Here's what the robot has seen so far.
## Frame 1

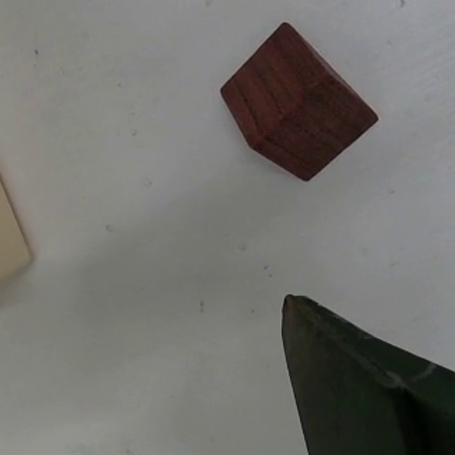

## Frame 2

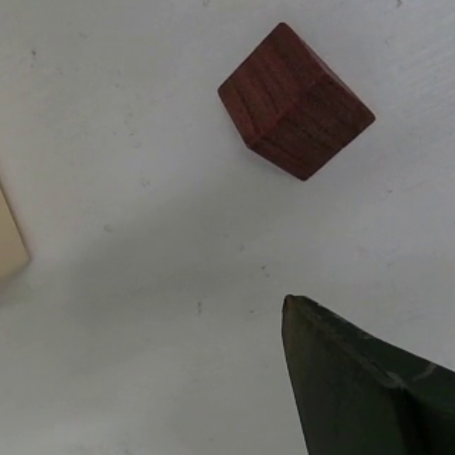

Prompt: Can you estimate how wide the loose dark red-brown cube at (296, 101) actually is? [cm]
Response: The loose dark red-brown cube at (296, 101): about 4.0 cm.

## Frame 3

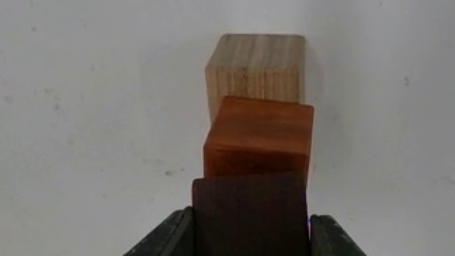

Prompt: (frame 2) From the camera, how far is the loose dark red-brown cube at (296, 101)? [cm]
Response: Close to 15.5 cm.

